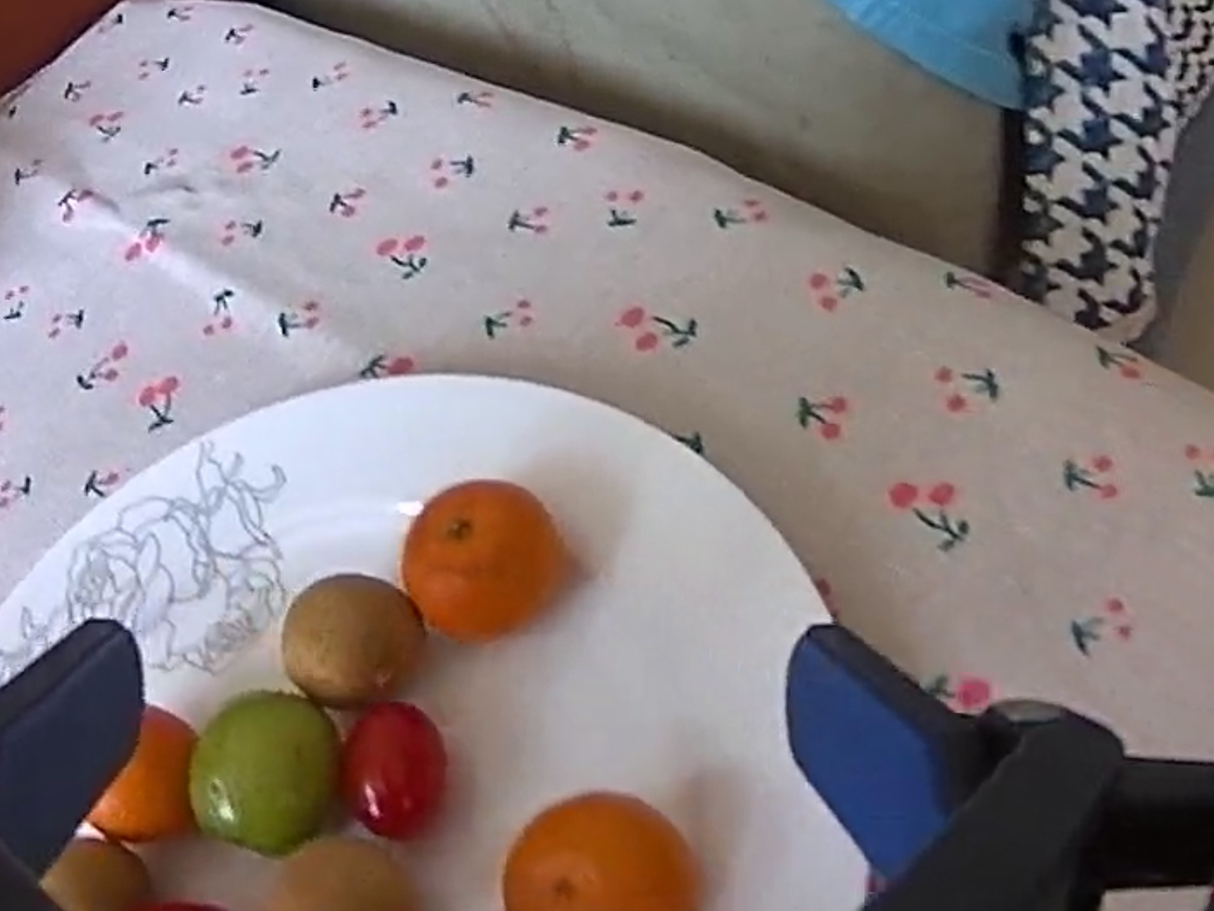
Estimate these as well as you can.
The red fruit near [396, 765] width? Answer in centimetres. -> 2.0
